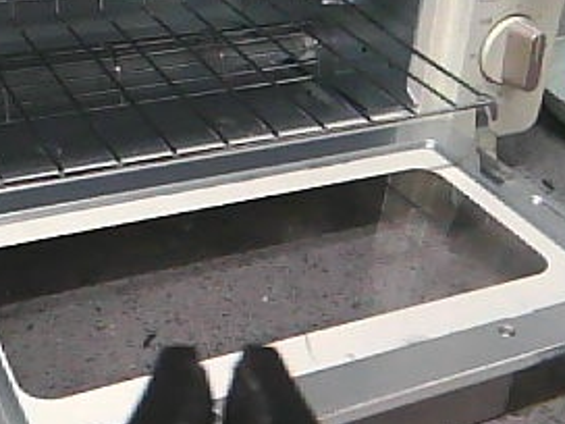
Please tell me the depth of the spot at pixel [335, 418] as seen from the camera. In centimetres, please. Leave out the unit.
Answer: 33.8
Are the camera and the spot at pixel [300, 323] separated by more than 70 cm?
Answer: No.
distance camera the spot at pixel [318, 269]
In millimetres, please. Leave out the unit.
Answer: 469
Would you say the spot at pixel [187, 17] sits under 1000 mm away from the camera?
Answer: Yes.
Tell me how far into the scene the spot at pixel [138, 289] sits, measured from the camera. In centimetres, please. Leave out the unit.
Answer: 44.2
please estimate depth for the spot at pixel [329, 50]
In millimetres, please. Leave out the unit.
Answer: 588
